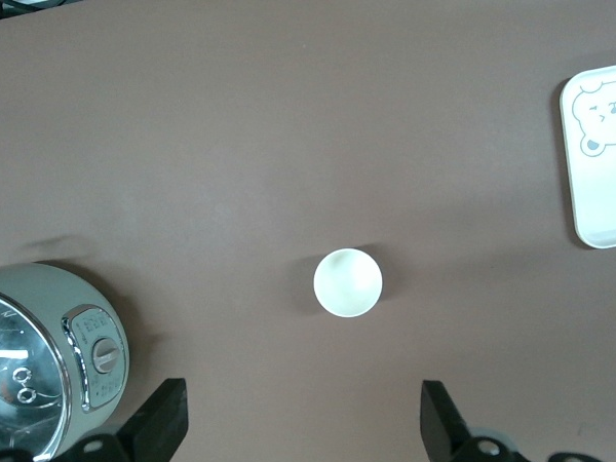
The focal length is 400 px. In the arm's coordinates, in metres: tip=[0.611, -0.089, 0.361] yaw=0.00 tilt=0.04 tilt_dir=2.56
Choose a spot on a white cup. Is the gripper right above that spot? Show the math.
White cup: pixel (347, 276)
Where the gripper would land: (330, 285)
Gap right in the picture ≈ 0.021 m
Gap up in the picture ≈ 0.007 m
Picture right, in the arm's axes = (cos(yaw), sin(yaw)) = (cos(0.00), sin(0.00)) = (1.000, 0.000)
Picture up, in the arm's axes = (-sin(yaw), cos(yaw)) = (0.000, 1.000)
Move = gap right × picture right + gap up × picture up = 0.021 × (1.000, 0.000) + 0.007 × (0.000, 1.000) = (0.021, 0.007) m
Target = tip + move = (0.611, -0.089) + (0.021, 0.007) = (0.632, -0.082) m
Length of the move = √(0.021² + 0.007²) = 0.022 m
Lined up (within 0.02 m)? 0.022 ≥ 0.02, so no
